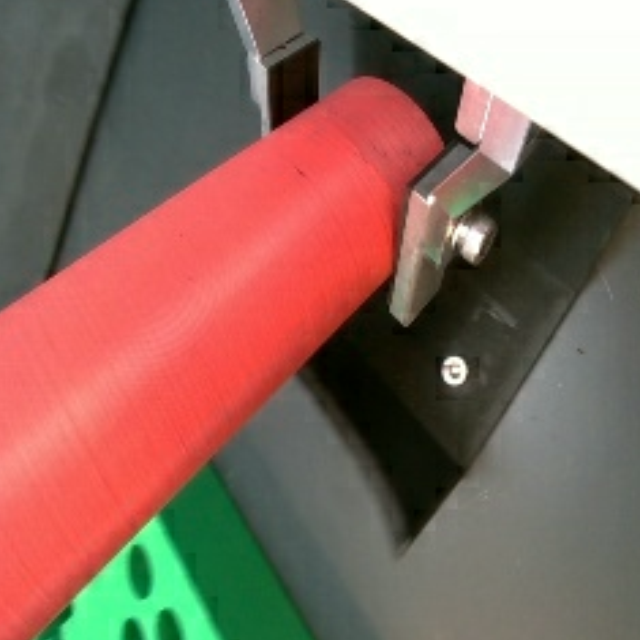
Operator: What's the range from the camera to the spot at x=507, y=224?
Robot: 6.8 in
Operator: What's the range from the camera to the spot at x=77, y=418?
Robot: 3.4 in
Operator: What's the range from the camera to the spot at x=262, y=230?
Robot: 4.3 in
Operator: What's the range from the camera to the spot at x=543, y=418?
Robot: 6.8 in
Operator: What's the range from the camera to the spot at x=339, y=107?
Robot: 5.3 in
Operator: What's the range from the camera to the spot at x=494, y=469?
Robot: 7.2 in
